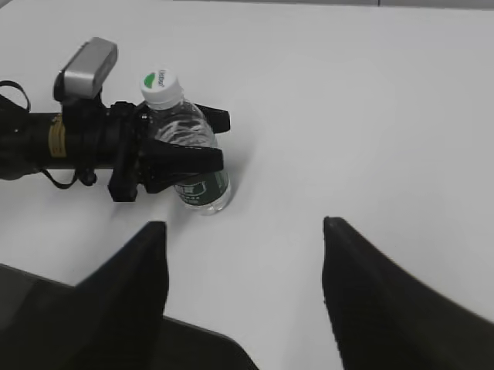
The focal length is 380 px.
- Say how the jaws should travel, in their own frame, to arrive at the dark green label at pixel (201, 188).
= left 3.9 centimeters, down 9.8 centimeters, forward 23.5 centimeters
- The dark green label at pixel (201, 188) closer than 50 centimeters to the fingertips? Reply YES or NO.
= YES
